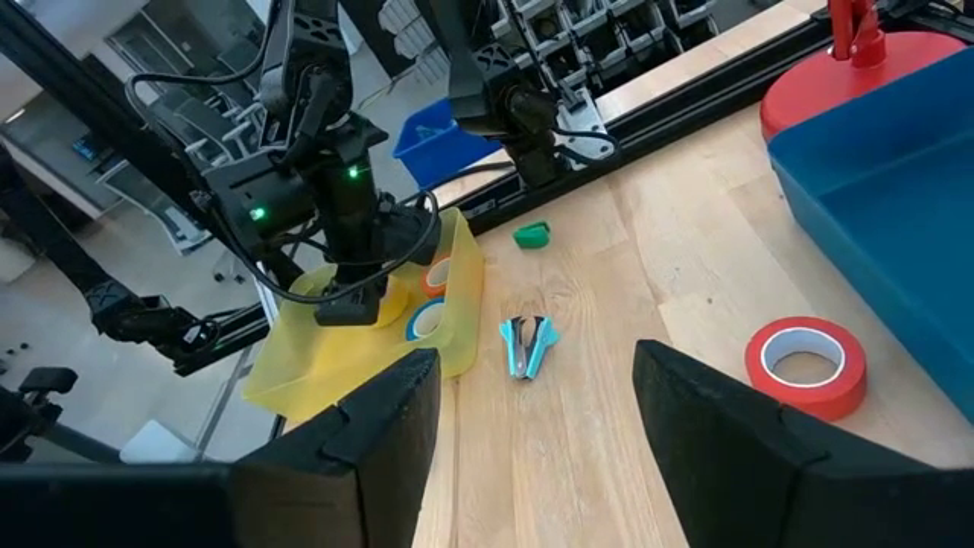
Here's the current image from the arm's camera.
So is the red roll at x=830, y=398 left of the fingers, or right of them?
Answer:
Right, judging by the image.
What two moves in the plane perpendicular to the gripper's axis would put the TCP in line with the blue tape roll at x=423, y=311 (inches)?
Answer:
The in-plane displacement from the gripper axis to the blue tape roll at x=423, y=311 amounts to 3.1 inches to the left and 6.2 inches down.
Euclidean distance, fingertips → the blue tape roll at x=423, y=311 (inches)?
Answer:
The gap is 16.0 inches.
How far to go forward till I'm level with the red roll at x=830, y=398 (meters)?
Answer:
That'd be 0.132 meters.
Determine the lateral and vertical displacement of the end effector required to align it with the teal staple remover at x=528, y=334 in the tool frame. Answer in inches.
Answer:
The gripper should go 1.0 inches to the right and 6.0 inches down.
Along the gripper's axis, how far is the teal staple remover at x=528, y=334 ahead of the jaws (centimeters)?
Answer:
Estimated 30.8 centimeters.
